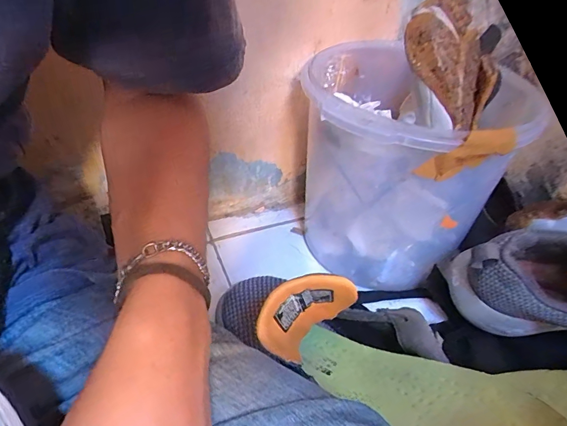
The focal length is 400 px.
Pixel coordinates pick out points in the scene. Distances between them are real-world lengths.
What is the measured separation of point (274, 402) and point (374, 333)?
19.0 centimetres

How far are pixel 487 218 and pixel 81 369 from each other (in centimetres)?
48.1

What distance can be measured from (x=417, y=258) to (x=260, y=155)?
0.246 metres

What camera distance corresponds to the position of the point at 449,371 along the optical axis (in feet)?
1.001

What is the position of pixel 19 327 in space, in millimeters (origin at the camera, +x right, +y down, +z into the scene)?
(-166, 72, 249)

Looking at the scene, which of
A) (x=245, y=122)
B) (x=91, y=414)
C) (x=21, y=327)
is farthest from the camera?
(x=245, y=122)

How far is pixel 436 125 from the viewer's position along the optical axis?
1.110ft

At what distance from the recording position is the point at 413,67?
31.5cm

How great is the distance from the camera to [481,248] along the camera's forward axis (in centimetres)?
36.9

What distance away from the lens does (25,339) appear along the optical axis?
0.796ft

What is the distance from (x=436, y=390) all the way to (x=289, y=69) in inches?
15.10

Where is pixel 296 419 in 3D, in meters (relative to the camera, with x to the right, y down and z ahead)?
(0.006, 0.102, 0.195)

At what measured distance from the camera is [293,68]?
49.4 centimetres

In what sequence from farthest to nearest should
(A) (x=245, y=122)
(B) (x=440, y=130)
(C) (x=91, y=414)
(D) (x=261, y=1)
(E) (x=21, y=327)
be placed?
(A) (x=245, y=122)
(D) (x=261, y=1)
(B) (x=440, y=130)
(E) (x=21, y=327)
(C) (x=91, y=414)

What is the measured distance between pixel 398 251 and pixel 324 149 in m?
0.157

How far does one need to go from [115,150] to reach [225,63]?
0.099 metres

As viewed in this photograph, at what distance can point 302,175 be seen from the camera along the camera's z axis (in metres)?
0.603

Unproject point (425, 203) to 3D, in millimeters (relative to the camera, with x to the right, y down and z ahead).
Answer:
(163, -11, 454)

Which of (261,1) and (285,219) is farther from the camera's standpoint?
(285,219)

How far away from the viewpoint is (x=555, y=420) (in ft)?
0.739

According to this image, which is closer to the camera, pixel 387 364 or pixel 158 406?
pixel 158 406

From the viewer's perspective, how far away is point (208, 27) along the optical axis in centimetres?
25.3

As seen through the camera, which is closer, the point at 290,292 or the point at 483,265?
the point at 290,292
